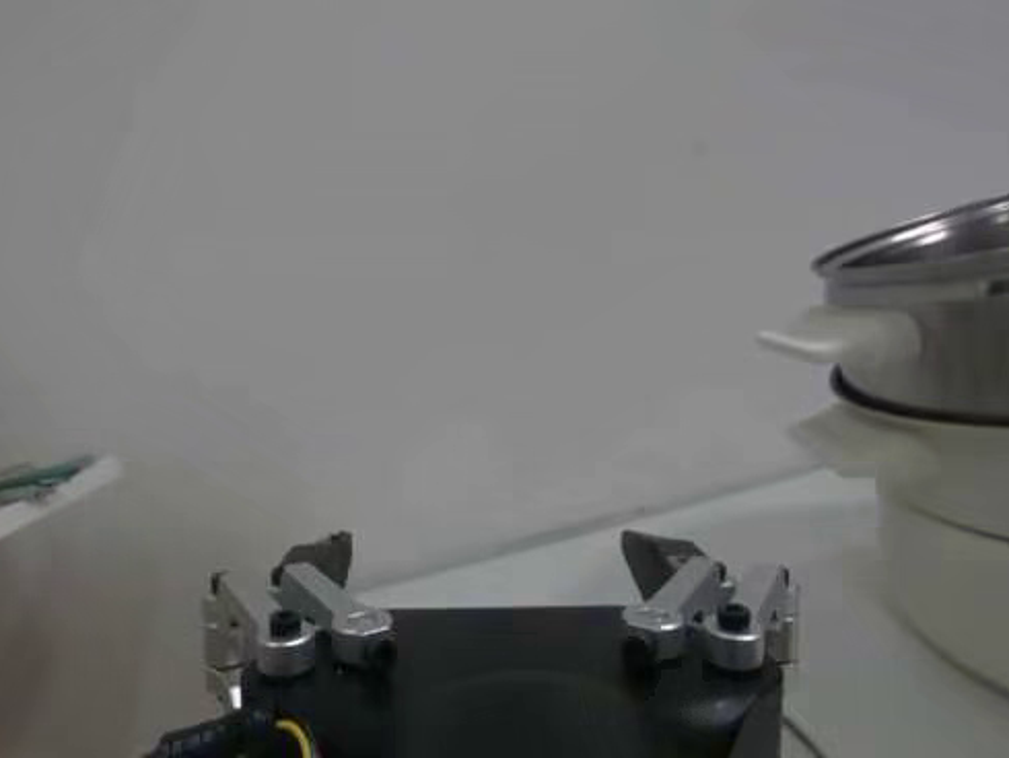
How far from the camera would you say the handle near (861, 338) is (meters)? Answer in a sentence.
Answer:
The camera is separated from the handle near (861, 338) by 0.310 m.
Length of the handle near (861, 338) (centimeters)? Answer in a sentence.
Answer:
From one end to the other, the handle near (861, 338) is roughly 7.4 cm.
